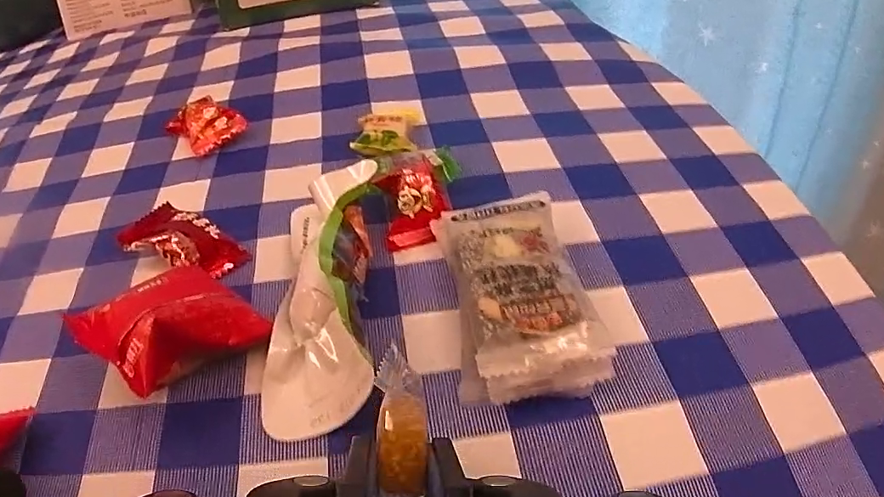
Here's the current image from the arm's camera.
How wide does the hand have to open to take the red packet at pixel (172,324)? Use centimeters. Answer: Approximately 3.4 cm
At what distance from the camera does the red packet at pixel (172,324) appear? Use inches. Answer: Approximately 7.6 in
